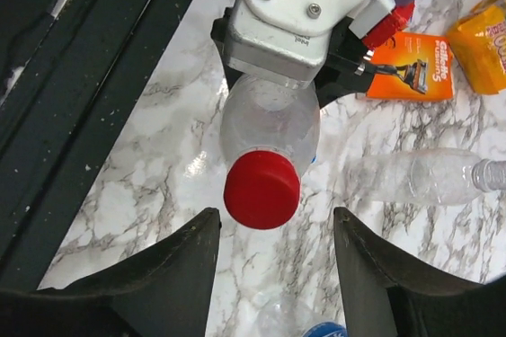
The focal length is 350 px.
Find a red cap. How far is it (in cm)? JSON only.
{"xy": [261, 188], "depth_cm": 13.8}
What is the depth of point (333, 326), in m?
0.348
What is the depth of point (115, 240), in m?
0.363
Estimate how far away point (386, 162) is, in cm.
43.0
